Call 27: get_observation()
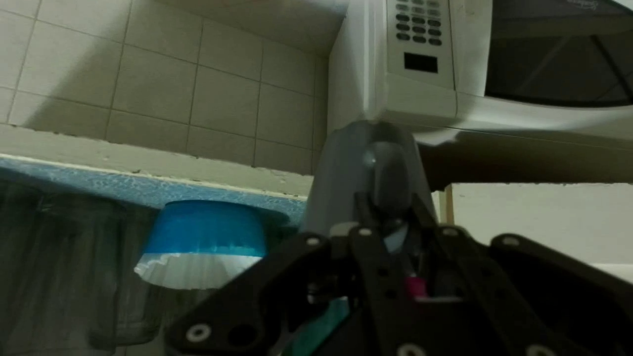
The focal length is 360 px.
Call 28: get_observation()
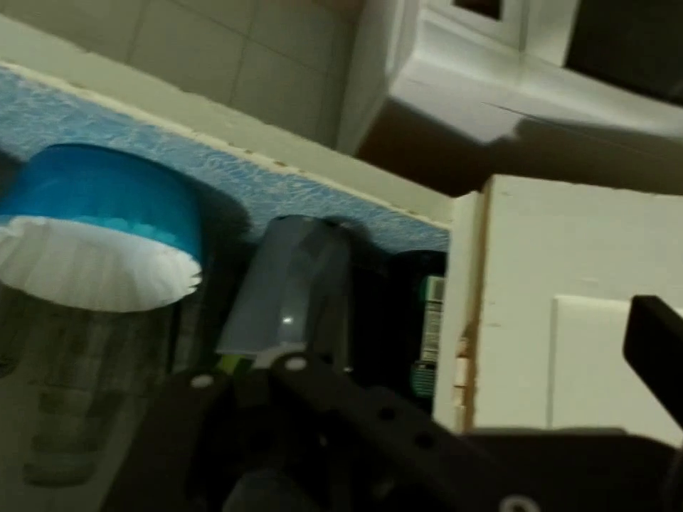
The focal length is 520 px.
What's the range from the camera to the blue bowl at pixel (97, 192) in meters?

It's about 0.293 meters away.

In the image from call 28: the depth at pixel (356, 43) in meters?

Close to 0.656 meters.

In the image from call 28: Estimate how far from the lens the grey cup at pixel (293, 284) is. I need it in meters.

Roughly 0.349 meters.

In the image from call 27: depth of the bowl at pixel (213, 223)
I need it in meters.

Approximately 0.321 meters.

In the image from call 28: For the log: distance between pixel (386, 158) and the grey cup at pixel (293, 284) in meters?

It's about 0.181 meters.

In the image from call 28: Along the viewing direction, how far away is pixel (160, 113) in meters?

The depth is 0.266 meters.

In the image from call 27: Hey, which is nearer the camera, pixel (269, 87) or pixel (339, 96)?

Pixel (339, 96) is closer to the camera.

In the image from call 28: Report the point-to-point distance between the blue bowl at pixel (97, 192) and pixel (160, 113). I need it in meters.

roughly 0.061 meters

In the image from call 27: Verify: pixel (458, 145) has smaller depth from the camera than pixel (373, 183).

no

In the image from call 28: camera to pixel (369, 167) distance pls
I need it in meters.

The depth is 0.324 meters.

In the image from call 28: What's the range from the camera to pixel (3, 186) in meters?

It's about 0.350 meters away.

